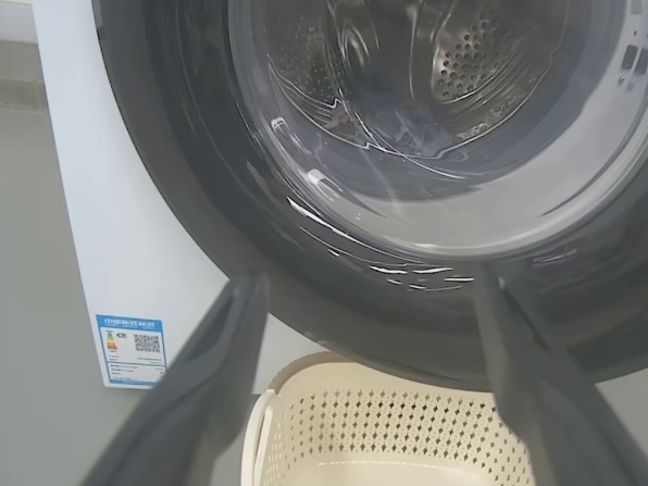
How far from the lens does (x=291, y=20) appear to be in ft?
1.336

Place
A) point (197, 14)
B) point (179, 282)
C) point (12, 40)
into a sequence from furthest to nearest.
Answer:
point (12, 40), point (179, 282), point (197, 14)

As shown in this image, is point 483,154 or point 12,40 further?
point 12,40

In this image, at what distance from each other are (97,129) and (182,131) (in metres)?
0.079

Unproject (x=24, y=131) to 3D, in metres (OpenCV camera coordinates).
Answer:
(-0.607, -0.230, 1.122)

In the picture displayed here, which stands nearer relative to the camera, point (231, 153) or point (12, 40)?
point (231, 153)

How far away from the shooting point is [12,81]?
115.4 cm

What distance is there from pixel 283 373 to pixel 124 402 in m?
0.224

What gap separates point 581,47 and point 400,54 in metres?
0.151

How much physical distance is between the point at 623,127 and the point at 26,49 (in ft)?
4.201

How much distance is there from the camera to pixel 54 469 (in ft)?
1.872

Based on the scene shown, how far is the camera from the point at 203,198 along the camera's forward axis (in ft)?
1.445

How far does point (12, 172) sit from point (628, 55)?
100.2cm

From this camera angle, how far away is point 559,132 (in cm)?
44.5

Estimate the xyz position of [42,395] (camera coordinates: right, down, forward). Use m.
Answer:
(-0.308, 0.167, 0.637)

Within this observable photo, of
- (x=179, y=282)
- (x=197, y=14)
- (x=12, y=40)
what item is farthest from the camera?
(x=12, y=40)

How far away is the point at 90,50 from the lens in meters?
0.401

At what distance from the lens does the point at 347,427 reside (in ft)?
1.926

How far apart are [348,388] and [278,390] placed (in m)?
0.086

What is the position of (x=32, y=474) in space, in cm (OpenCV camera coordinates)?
(-28.1, 22.4, 56.5)

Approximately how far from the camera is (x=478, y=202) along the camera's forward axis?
1.587 ft

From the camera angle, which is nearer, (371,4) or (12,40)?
(371,4)

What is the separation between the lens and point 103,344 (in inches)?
23.19
